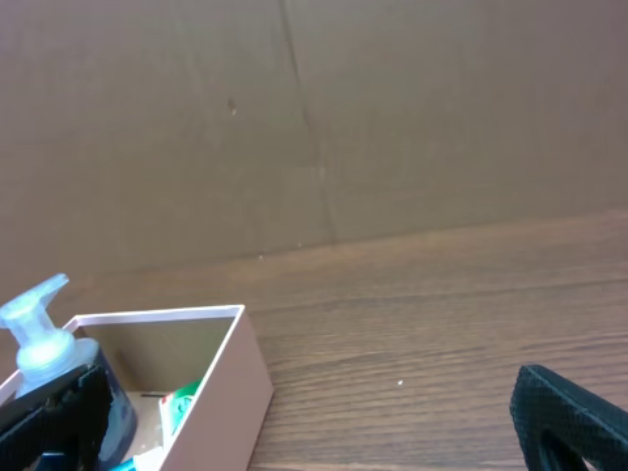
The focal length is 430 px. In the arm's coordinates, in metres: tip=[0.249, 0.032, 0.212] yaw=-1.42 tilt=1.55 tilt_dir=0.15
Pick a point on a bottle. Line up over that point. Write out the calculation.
Bottle: pixel (51, 351)
Going straight down, the gripper lands: below the picture
Gap right in the picture ~ -0.228 m
Gap up in the picture ~ 0.185 m
Picture right, in the arm's axes = (cos(yaw), sin(yaw)) = (cos(-1.42), sin(-1.42)) = (0.150, -0.989)
Picture up, in the arm's axes = (-sin(yaw), cos(yaw)) = (0.989, 0.150)
Move = gap right * picture right + gap up * picture up = -0.228 * (0.150, -0.989) + 0.185 * (0.989, 0.150) = (0.149, 0.253) m
New position = tip + move = (0.249, 0.032) + (0.149, 0.253) = (0.398, 0.285) m
Length of the move = sqrt(0.149**2 + 0.253**2) = 0.294 m
Lined up to begin with (within 0.02 m)? 0.294 >= 0.02, so no
